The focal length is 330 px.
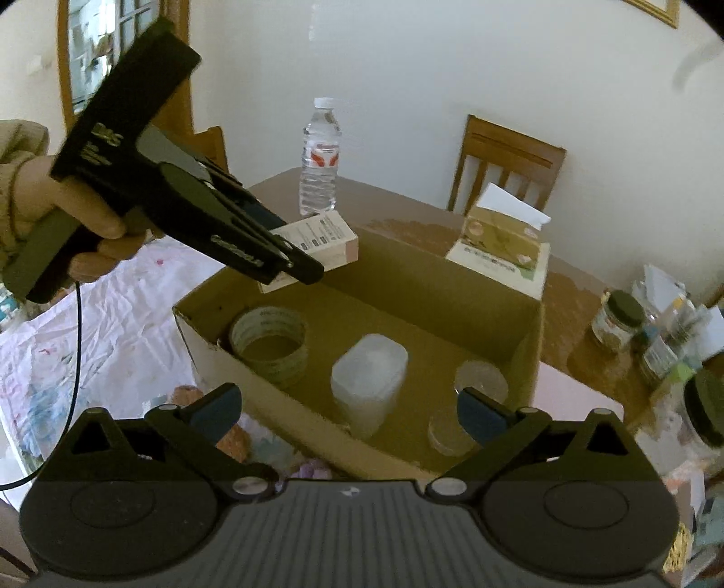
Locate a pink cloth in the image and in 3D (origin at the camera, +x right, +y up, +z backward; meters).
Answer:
(100, 326), at (-0.339, -0.021, -0.364)

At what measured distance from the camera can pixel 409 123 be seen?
1194 millimetres

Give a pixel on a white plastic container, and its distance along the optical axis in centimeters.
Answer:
[369, 380], 25.9 centimeters

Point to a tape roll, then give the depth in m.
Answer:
(269, 339), 0.375 m

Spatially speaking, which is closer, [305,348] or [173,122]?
[305,348]

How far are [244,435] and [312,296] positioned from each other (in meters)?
0.215

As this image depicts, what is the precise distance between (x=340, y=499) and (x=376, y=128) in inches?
57.97

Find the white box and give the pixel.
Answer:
(326, 240)

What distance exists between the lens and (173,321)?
0.386 meters

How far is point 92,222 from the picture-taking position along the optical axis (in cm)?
13.2

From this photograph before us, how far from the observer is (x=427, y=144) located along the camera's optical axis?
1.214 m

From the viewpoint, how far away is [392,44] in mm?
1006

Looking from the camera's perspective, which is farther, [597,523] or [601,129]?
[601,129]

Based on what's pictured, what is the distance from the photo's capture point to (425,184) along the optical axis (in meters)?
1.320

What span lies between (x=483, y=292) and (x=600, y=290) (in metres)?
0.401

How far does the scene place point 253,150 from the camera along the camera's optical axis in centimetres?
168.3

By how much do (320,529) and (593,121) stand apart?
4.343 ft

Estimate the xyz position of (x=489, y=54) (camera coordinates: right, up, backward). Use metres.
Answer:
(0.494, 0.910, -0.860)

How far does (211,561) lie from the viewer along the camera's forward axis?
0.035 meters

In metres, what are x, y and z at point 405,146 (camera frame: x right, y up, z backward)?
(0.225, 0.679, -1.265)

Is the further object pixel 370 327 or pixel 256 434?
pixel 370 327
